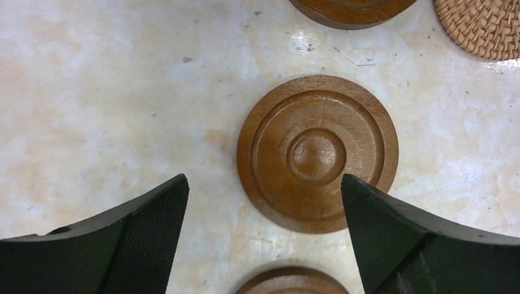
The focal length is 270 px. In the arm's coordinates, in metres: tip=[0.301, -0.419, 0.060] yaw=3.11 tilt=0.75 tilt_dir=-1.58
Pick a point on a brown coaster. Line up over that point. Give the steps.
Brown coaster: pixel (318, 135)
Going straight down, the gripper lands at: (265, 169)
Error right in the image ≈ 0.036 m
Error up in the image ≈ 0.024 m
Image right, in the arm's axes = (cos(yaw), sin(yaw)) = (cos(3.11), sin(3.11)) = (-1.000, 0.032)
Image up, in the arm's axes = (-sin(yaw), cos(yaw)) = (-0.032, -1.000)
Move = error right · image right + error up · image up = 0.036 · (-1.000, 0.032) + 0.024 · (-0.032, -1.000) = (-0.037, -0.023) m
New position = tip + move = (0.301, -0.419) + (-0.037, -0.023) = (0.264, -0.442) m
Distance to move = √((-0.037)² + (-0.023)²) = 0.044 m
Lined up before the move (within 0.02 m)? 0.044 ≥ 0.02, so no
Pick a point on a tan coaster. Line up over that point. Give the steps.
Tan coaster: pixel (479, 21)
Going straight down, the gripper lands at: (265, 169)
Error right in the image ≈ 0.141 m
Error up in the image ≈ 0.099 m
Image right, in the arm's axes = (cos(yaw), sin(yaw)) = (cos(3.11), sin(3.11)) = (-1.000, 0.032)
Image up, in the arm's axes = (-sin(yaw), cos(yaw)) = (-0.032, -1.000)
Move = error right · image right + error up · image up = 0.141 · (-1.000, 0.032) + 0.099 · (-0.032, -1.000) = (-0.144, -0.094) m
New position = tip + move = (0.301, -0.419) + (-0.144, -0.094) = (0.157, -0.513) m
Distance to move = √((-0.144)² + (-0.094)²) = 0.172 m
Lined up before the move (within 0.02 m)? 0.172 ≥ 0.02, so no
